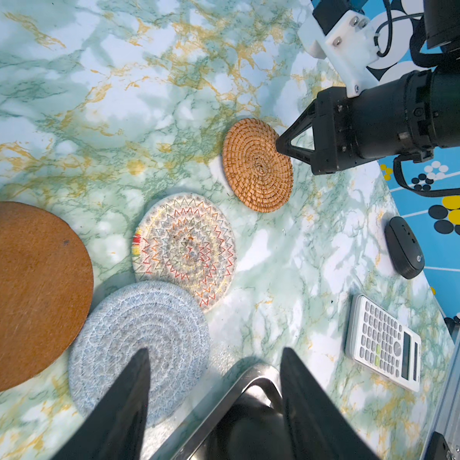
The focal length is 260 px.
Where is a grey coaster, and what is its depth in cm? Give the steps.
Location: (150, 315)
Endpoints: (75, 340), (207, 362)
Size in the image = √((207 - 75)² + (362 - 340)²) = 134 px
True size ≈ 11.5 cm
Distance from the camera = focal length · true size / size in the image = 260 · 11.5 / 134 = 22.3 cm
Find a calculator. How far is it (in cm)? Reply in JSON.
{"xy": [383, 345], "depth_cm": 35.6}
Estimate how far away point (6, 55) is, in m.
0.194
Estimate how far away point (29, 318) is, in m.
0.171
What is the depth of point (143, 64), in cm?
25.1
